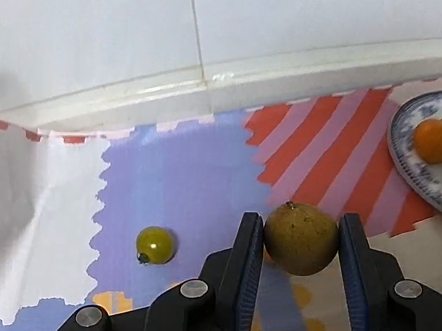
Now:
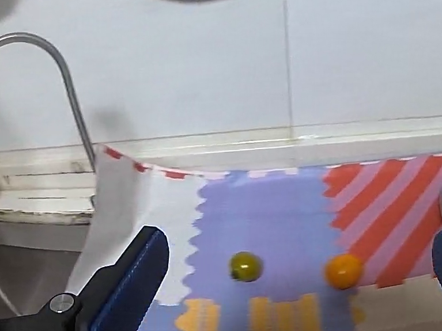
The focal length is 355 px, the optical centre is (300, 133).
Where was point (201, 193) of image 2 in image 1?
[105, 158]
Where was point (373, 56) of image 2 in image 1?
out of view
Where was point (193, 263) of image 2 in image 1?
[98, 247]
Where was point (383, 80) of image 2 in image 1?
[309, 2]
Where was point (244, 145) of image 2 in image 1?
[148, 94]
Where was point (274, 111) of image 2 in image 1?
[179, 49]
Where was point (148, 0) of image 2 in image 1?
out of view
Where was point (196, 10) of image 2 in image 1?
out of view
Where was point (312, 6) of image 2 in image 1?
out of view
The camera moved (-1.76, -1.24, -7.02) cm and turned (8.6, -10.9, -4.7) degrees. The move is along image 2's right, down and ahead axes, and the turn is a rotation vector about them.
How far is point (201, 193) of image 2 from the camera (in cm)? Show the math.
Match in image 1: (105, 158)
Lens distortion: too large to triangulate
Depth by eye ≈ 41.9 cm
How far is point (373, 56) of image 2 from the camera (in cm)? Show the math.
Match in image 1: out of view, so can't triangulate
Depth by eye ≈ 40.8 cm
